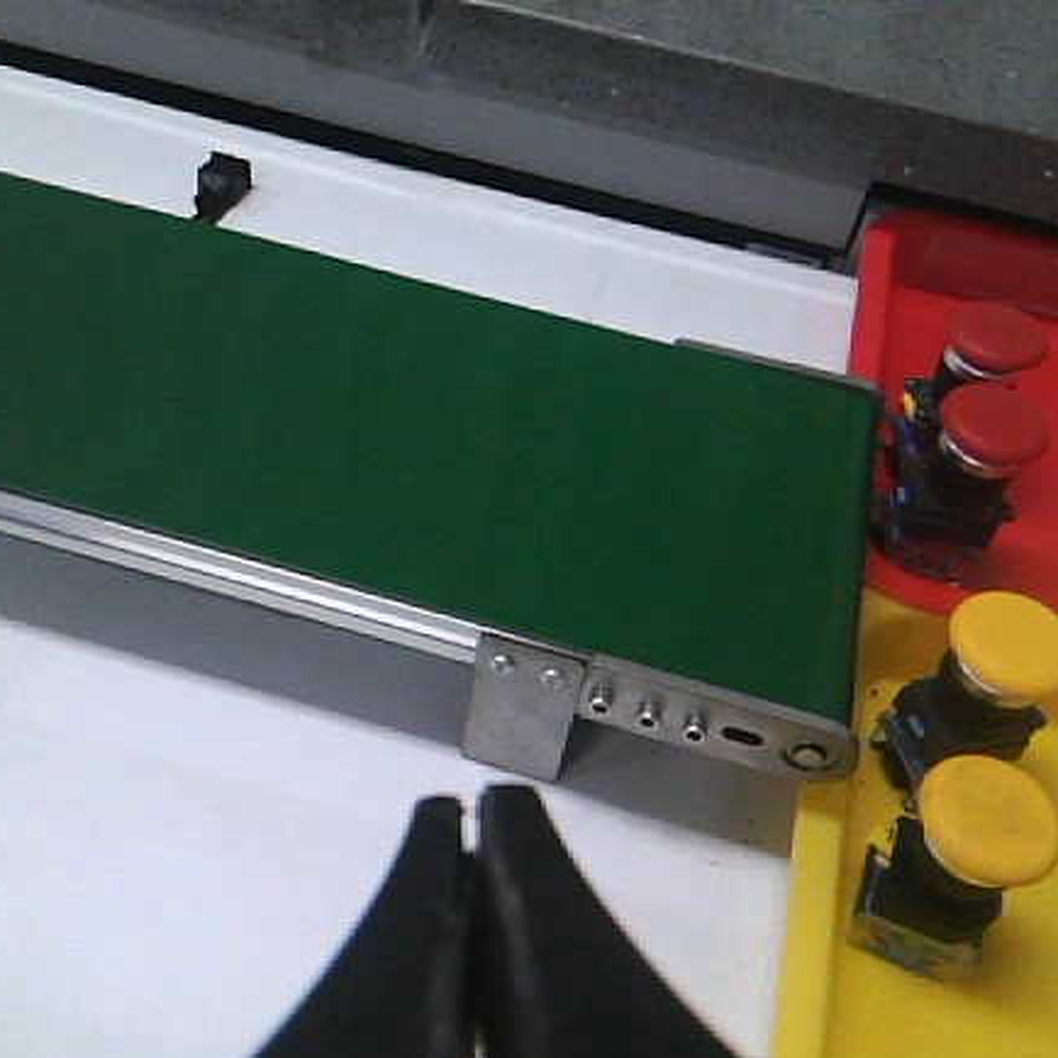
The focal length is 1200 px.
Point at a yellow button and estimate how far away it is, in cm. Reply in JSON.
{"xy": [993, 822], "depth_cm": 31.8}
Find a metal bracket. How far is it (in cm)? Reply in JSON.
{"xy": [527, 683], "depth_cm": 36.2}
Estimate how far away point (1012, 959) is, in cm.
37.2
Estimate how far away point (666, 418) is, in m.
0.417
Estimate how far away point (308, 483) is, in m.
0.385
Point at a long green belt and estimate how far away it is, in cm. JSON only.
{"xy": [520, 493], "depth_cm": 38.9}
